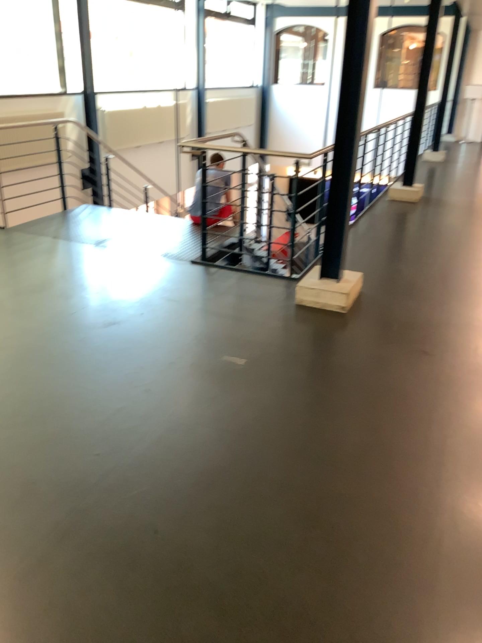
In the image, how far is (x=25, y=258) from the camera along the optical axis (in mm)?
4734

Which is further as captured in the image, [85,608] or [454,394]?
[454,394]

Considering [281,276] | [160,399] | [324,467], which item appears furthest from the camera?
[281,276]

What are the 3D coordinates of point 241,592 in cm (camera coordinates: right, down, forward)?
(0, 90, 173)

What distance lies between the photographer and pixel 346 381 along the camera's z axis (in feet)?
9.69

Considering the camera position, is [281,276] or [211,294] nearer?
[211,294]

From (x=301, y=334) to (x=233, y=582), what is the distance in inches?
76.0

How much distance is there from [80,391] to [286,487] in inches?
47.9

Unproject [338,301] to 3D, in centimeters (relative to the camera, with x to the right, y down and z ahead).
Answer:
(70, -9, 379)

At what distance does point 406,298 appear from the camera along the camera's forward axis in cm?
408

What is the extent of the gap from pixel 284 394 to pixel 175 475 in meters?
0.81

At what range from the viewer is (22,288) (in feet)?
13.3

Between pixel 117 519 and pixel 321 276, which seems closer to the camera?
pixel 117 519

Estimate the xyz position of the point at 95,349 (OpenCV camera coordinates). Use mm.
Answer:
(-867, 208, 3209)

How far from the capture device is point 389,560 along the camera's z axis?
187 centimetres

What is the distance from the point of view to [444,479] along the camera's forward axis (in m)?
2.24

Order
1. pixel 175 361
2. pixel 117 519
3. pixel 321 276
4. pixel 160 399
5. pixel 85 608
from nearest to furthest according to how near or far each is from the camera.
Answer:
pixel 85 608 < pixel 117 519 < pixel 160 399 < pixel 175 361 < pixel 321 276

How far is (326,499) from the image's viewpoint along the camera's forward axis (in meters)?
2.12

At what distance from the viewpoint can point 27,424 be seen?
2508 millimetres

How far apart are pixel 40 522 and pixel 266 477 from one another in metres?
0.89

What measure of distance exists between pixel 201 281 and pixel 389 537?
271 centimetres

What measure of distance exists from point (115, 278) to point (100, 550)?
2722 mm

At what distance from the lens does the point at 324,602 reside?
1.71 meters
